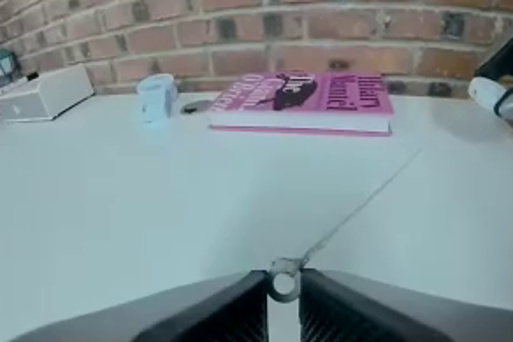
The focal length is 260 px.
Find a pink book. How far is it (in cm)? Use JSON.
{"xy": [289, 100], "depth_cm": 33.9}
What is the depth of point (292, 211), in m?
0.22
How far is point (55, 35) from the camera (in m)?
0.50
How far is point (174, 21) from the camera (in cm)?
44.1
